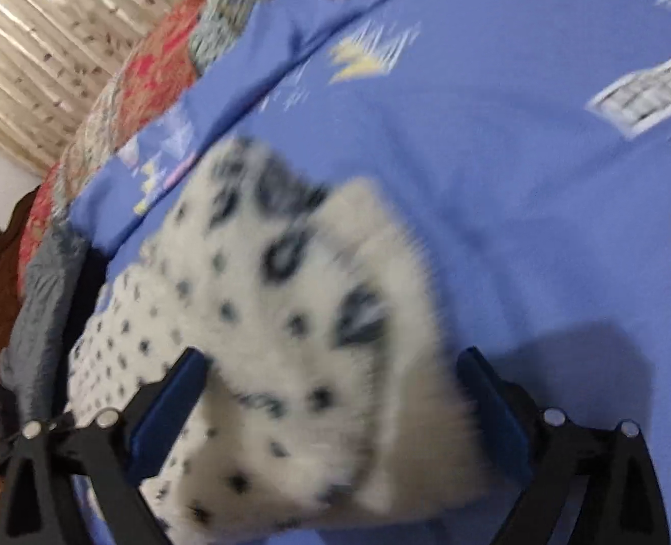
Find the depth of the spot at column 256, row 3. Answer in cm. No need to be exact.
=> Around 33 cm.
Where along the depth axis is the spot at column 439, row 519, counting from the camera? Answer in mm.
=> It's roughly 77 mm from the lens.
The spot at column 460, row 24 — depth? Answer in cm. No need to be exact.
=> About 18 cm from the camera.
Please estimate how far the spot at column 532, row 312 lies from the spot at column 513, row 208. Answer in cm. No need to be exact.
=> Close to 4 cm.
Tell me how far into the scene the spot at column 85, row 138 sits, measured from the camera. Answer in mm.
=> About 530 mm from the camera.
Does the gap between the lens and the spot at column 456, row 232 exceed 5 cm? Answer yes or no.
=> yes
